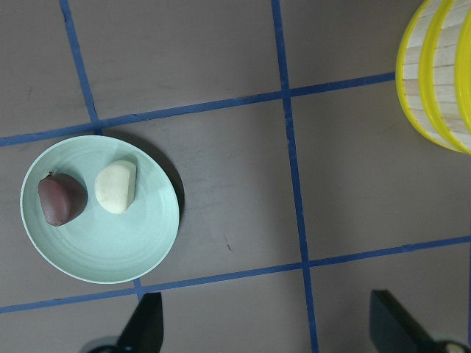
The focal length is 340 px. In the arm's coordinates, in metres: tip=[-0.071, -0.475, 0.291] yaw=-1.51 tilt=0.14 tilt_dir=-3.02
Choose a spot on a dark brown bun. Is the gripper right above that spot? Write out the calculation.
Dark brown bun: pixel (58, 201)
Going straight down, the gripper lands at: (244, 167)
Error right in the picture ≈ -0.225 m
Error up in the picture ≈ -0.030 m
Picture right, in the arm's axes = (cos(yaw), sin(yaw)) = (cos(-1.51), sin(-1.51)) = (0.061, -0.998)
Picture up, in the arm's axes = (-sin(yaw), cos(yaw)) = (0.998, 0.061)
Move = error right * picture right + error up * picture up = -0.225 * (0.061, -0.998) + (-0.030) * (0.998, 0.061) = (-0.044, 0.223) m
Target = tip + move = (-0.071, -0.475) + (-0.044, 0.223) = (-0.115, -0.252) m
Length of the move = sqrt((-0.044)^2 + 0.223^2) = 0.227 m
Lined up (within 0.02 m)? 0.227 >= 0.02, so no
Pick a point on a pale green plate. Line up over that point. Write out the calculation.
Pale green plate: pixel (110, 249)
Going straight down, the gripper lands at: (244, 167)
Error right in the picture ≈ -0.183 m
Error up in the picture ≈ -0.112 m
Picture right, in the arm's axes = (cos(yaw), sin(yaw)) = (cos(-1.51), sin(-1.51)) = (0.061, -0.998)
Picture up, in the arm's axes = (-sin(yaw), cos(yaw)) = (0.998, 0.061)
Move = error right * picture right + error up * picture up = -0.183 * (0.061, -0.998) + (-0.112) * (0.998, 0.061) = (-0.123, 0.176) m
Target = tip + move = (-0.071, -0.475) + (-0.123, 0.176) = (-0.194, -0.299) m
Length of the move = sqrt((-0.123)^2 + 0.176^2) = 0.215 m
Lined up already (within 0.02 m)? 0.215 >= 0.02, so no
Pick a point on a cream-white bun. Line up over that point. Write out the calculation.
Cream-white bun: pixel (116, 187)
Going straight down, the gripper lands at: (244, 167)
Error right in the picture ≈ -0.153 m
Error up in the picture ≈ -0.015 m
Picture right, in the arm's axes = (cos(yaw), sin(yaw)) = (cos(-1.51), sin(-1.51)) = (0.061, -0.998)
Picture up, in the arm's axes = (-sin(yaw), cos(yaw)) = (0.998, 0.061)
Move = error right * picture right + error up * picture up = -0.153 * (0.061, -0.998) + (-0.015) * (0.998, 0.061) = (-0.024, 0.152) m
Target = tip + move = (-0.071, -0.475) + (-0.024, 0.152) = (-0.095, -0.323) m
Length of the move = sqrt((-0.024)^2 + 0.152^2) = 0.154 m
Lined up already (within 0.02 m)? 0.154 >= 0.02, so no
